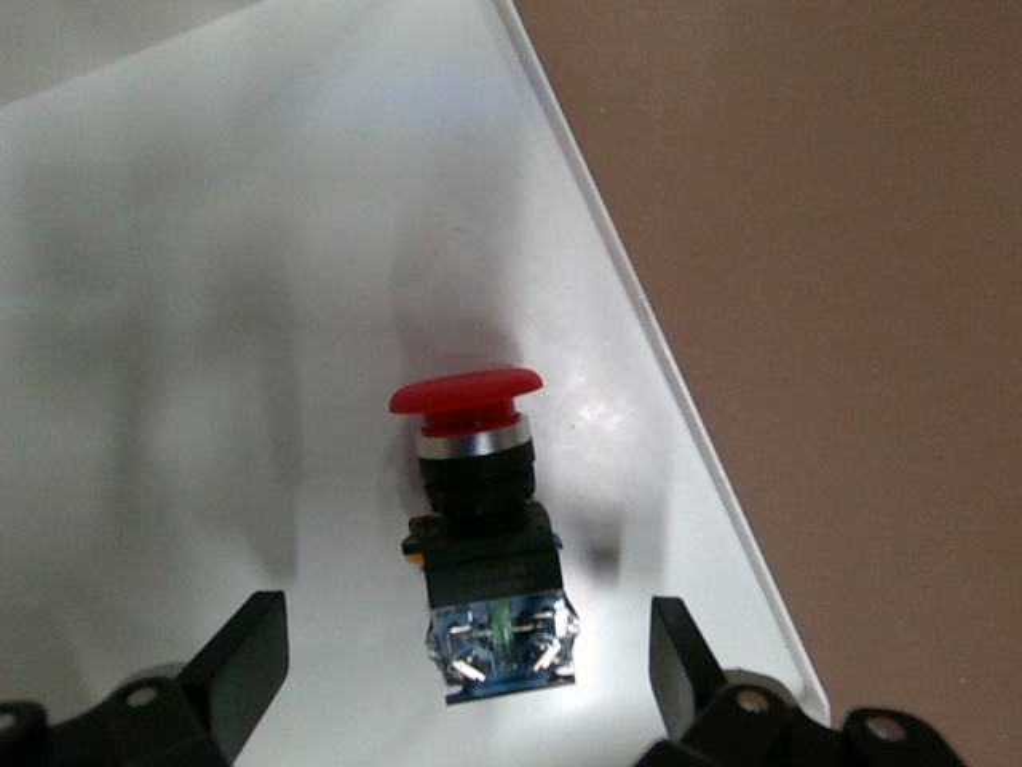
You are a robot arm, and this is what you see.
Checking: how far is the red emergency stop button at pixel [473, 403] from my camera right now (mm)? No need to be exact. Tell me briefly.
Somewhere near 146 mm.
